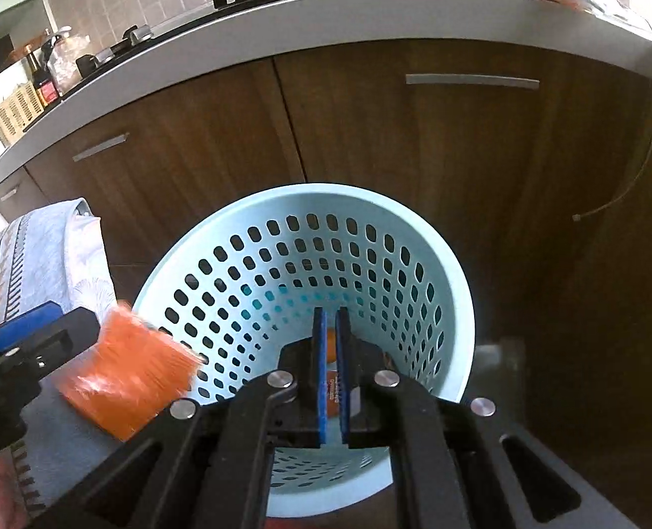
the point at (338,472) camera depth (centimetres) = 19.6
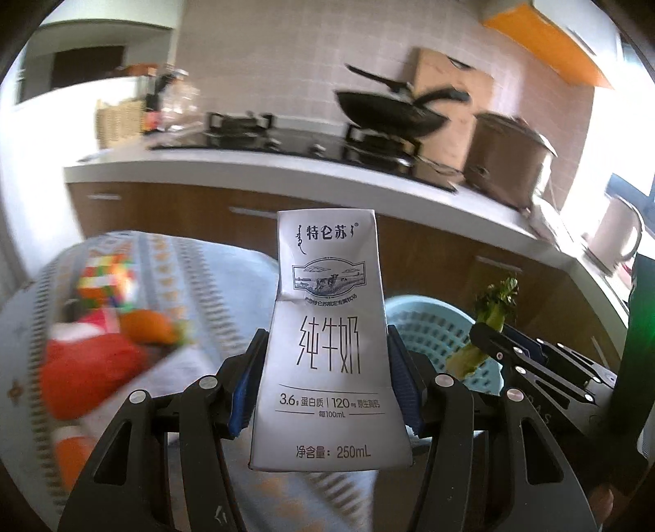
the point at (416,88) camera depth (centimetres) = 67.8
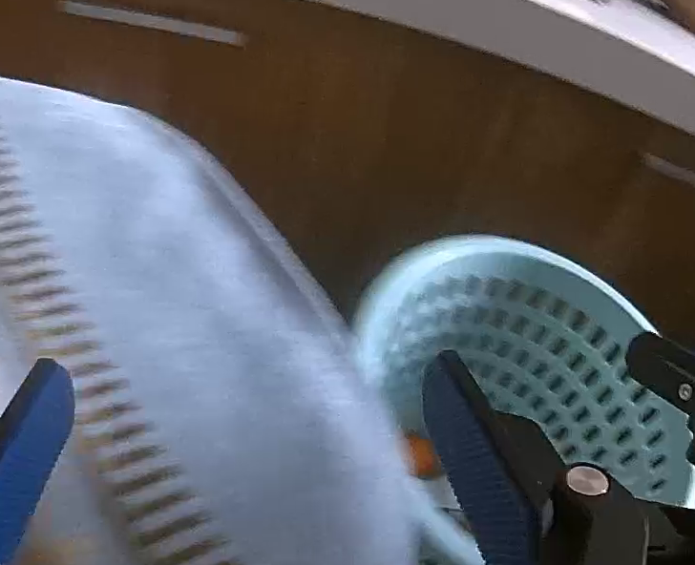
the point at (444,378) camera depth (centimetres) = 11.2
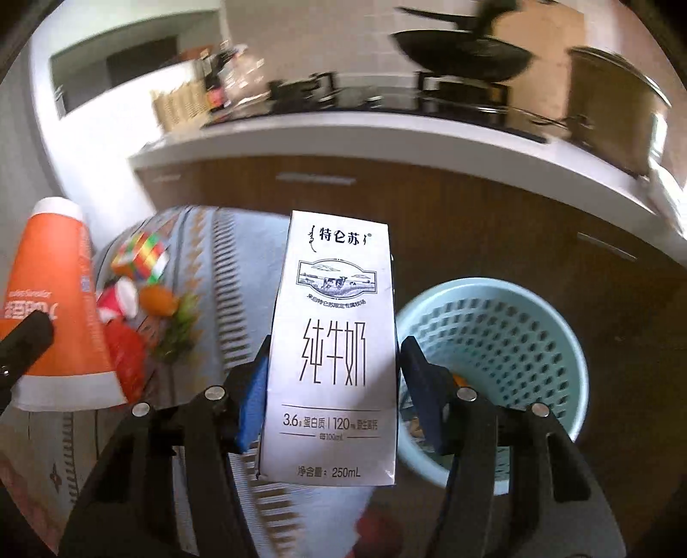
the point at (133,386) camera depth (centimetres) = 17.3
